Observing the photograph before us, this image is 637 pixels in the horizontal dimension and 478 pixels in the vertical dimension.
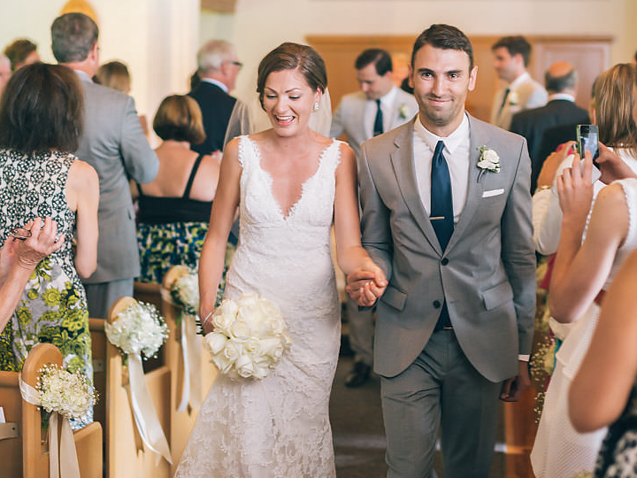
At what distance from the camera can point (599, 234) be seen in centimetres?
211

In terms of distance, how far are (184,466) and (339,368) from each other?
3.62m

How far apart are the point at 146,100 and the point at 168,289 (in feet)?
13.3

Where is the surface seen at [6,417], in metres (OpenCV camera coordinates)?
(-1.00, 0.57, 2.79)

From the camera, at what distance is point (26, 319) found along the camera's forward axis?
347 cm

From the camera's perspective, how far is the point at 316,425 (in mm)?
3127

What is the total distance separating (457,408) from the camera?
3053mm

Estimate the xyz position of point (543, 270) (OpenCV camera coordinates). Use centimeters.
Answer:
(114, 16, 446)

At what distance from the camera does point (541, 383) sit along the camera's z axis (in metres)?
4.01

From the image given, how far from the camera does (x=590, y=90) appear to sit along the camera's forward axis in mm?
12533

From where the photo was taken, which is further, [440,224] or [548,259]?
[548,259]

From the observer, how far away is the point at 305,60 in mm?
3079

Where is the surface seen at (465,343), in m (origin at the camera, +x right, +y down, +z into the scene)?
(0.49, 0.35, 2.95)

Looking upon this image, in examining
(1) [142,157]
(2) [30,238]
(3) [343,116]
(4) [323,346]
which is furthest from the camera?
(3) [343,116]

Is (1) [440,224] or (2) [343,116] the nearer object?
(1) [440,224]

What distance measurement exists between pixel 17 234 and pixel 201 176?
1.88 m

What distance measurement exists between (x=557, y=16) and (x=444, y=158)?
34.5 ft

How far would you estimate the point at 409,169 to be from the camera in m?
2.96

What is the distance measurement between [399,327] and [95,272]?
181cm

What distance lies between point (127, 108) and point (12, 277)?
1835 mm

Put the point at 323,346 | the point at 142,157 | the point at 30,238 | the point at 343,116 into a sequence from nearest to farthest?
the point at 30,238, the point at 323,346, the point at 142,157, the point at 343,116

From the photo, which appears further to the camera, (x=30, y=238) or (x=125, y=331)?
(x=125, y=331)

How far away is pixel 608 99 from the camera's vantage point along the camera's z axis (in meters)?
3.17
